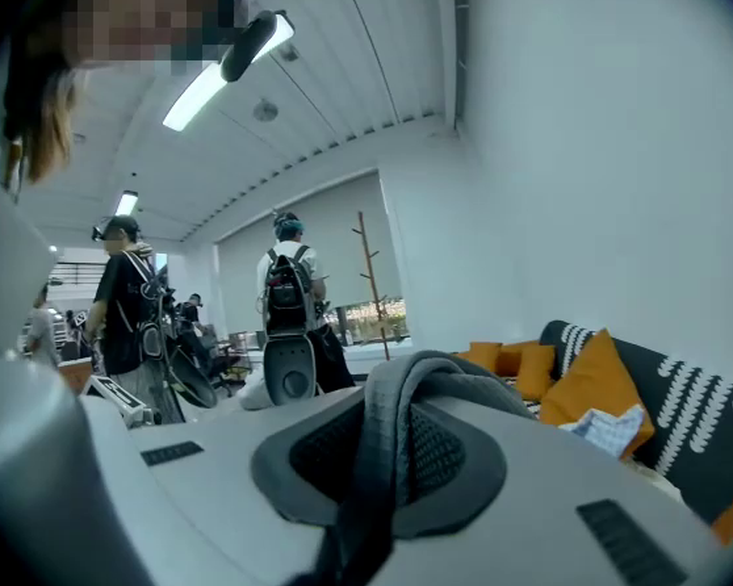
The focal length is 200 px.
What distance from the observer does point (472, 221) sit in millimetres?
1745

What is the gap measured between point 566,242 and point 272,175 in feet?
10.902

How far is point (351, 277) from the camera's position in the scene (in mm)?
2445

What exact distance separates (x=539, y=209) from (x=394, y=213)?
1.443 m

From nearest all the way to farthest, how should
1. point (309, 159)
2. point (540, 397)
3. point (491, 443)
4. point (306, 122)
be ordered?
1. point (491, 443)
2. point (540, 397)
3. point (306, 122)
4. point (309, 159)

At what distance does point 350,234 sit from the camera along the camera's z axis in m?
2.420

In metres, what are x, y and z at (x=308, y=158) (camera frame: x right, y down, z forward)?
(-0.815, -1.797, 2.342)

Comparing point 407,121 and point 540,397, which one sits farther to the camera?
point 407,121

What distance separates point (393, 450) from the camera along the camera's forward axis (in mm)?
80

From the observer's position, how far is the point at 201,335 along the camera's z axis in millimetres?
3089

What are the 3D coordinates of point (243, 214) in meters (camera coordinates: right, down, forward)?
(-2.028, -1.260, 2.899)

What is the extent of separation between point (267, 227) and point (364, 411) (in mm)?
3439

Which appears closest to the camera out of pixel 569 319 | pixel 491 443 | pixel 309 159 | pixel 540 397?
pixel 491 443

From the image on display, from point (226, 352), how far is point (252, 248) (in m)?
1.659

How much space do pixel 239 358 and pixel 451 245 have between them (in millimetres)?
3128

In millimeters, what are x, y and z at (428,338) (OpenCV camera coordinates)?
(637, 470, 1955)

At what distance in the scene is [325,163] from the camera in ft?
7.603

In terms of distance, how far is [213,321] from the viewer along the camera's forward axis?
329.8cm

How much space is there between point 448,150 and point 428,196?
61.4cm

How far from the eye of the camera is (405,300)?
2050 millimetres

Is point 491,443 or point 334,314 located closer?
point 491,443

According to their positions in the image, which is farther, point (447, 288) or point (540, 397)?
point (447, 288)

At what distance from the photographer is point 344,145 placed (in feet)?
7.207
